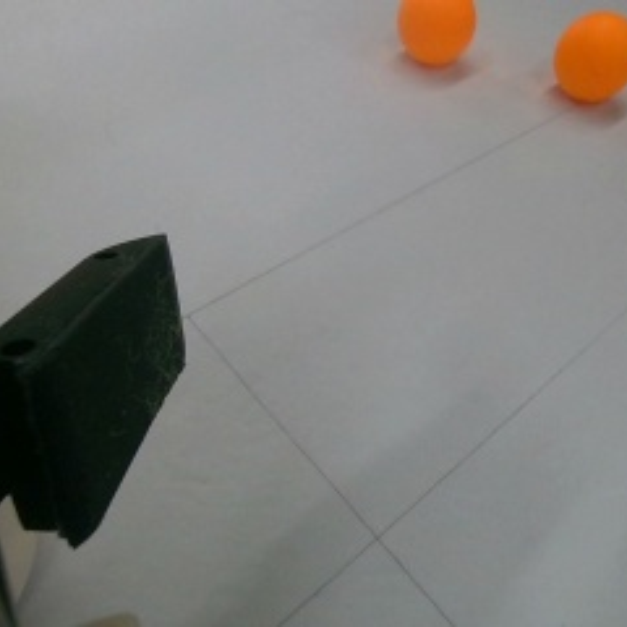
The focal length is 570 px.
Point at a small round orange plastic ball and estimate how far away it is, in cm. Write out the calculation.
Location: (442, 37)
Edge pixels: (401, 32), (474, 32)
Size in pixels = 474 − 401 = 73 px
Actual size ≈ 3.6 cm
Depth = focal length × actual size ÷ size in pixels = 570 × 3.6 ÷ 73 = 28.1 cm
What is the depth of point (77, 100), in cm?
25.5
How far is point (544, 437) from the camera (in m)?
0.163
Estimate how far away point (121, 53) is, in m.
0.284
